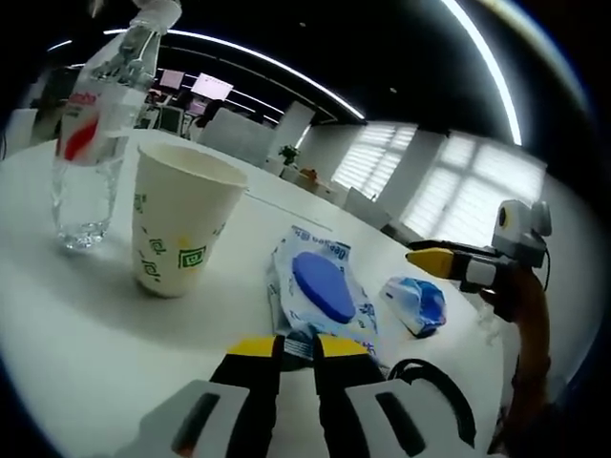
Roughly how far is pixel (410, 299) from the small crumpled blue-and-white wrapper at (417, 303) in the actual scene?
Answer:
1.4cm.
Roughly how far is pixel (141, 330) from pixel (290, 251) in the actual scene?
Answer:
17.3cm.
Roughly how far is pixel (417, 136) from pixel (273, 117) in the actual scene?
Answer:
397.0cm.
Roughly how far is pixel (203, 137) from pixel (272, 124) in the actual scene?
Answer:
487.3cm.
